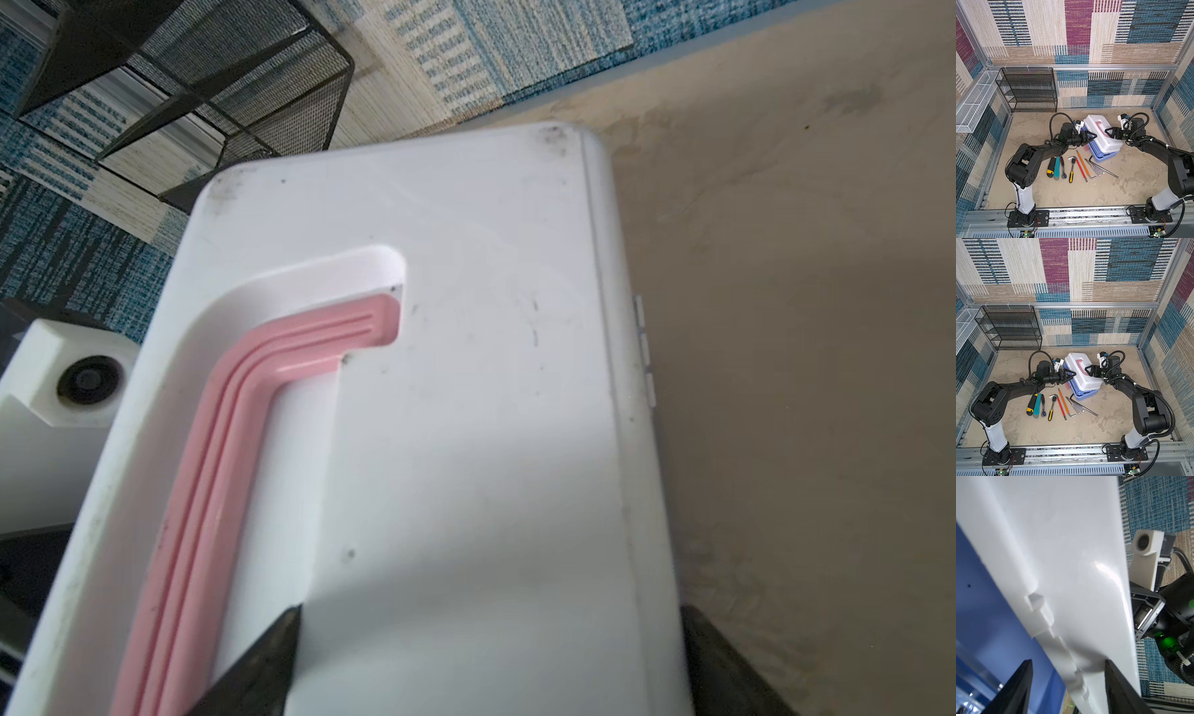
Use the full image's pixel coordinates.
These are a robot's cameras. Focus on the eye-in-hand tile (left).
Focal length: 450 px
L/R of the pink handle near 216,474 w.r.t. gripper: Left.
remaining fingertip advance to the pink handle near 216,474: 3.0 centimetres.
